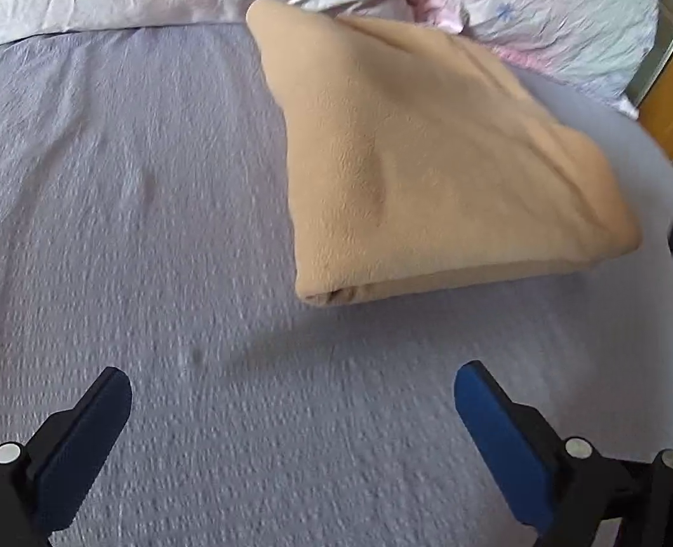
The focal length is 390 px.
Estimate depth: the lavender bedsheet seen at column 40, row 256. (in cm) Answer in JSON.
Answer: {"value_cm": 12.6}
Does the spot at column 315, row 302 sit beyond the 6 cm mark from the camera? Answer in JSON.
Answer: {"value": true}
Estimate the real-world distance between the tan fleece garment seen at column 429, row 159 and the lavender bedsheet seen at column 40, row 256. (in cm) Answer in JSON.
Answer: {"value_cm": 15.9}
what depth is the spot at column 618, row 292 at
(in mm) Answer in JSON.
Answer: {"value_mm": 222}
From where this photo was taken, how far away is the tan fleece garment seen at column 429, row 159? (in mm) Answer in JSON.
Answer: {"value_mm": 142}
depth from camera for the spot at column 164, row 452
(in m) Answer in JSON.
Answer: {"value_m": 0.104}
